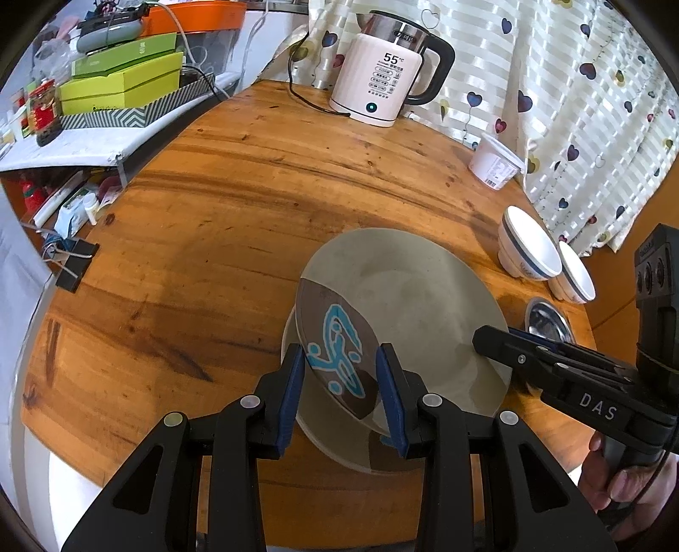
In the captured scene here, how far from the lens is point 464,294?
176mm

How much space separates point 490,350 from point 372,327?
78 mm

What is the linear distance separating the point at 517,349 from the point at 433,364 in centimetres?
5.2

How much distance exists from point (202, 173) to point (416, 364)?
27.0 centimetres

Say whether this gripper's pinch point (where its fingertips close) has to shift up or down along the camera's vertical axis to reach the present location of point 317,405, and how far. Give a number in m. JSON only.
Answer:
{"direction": "down", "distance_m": 0.028}

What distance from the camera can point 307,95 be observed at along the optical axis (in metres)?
0.461

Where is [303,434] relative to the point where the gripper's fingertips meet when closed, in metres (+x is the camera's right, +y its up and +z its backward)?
(-0.021, -0.057, -0.011)

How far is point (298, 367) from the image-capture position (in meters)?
0.101

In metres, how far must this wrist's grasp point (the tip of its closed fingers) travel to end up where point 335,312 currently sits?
0.022

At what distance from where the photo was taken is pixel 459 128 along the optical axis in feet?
1.941

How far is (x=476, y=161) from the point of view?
0.442 meters

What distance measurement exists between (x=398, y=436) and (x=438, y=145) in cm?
59.1

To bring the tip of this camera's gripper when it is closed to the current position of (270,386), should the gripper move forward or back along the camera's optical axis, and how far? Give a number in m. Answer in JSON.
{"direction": "back", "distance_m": 0.043}

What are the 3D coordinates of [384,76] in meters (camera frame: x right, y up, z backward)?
(0.084, 0.371, -0.351)

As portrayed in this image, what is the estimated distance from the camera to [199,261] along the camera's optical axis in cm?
18.2

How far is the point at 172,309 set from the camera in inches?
6.16

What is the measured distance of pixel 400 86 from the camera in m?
0.374

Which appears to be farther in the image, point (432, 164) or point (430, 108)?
point (430, 108)

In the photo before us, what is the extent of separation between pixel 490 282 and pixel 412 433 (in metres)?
0.267

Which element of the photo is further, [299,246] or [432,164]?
[432,164]

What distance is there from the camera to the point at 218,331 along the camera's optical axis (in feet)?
0.525

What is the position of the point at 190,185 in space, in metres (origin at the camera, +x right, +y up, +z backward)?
(-0.150, 0.101, -0.222)

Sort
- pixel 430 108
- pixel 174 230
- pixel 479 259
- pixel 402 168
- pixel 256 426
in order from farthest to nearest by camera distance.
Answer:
pixel 430 108
pixel 402 168
pixel 479 259
pixel 174 230
pixel 256 426

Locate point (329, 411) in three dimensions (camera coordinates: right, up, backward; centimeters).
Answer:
(-0.4, -6.5, -12.3)

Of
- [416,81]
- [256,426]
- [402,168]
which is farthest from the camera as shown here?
[416,81]

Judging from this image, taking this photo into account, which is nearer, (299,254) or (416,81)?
(299,254)

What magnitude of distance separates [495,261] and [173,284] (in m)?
0.359
